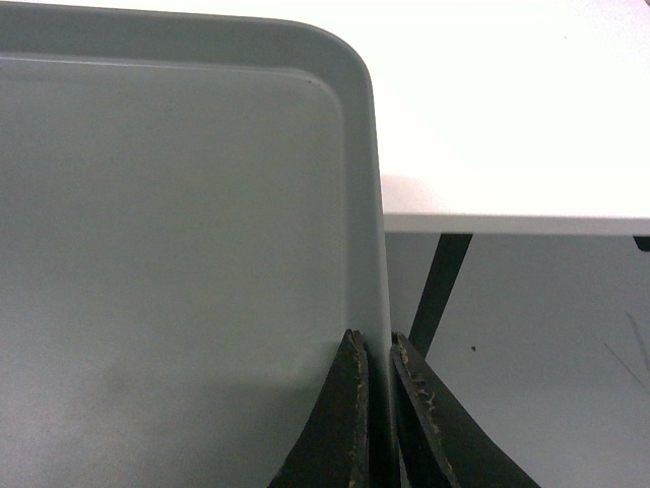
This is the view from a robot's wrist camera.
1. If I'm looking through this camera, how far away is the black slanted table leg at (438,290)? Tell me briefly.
Maybe 24.9 inches.
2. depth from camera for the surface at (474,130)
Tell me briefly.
It's about 10.8 inches away.
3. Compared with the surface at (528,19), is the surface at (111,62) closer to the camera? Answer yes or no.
yes
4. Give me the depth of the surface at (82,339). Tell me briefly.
Roughly 4.0 inches.
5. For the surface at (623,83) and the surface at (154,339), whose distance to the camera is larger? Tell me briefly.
The surface at (623,83) sits farther back.
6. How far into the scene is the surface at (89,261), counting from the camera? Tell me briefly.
About 4.5 inches from the camera.
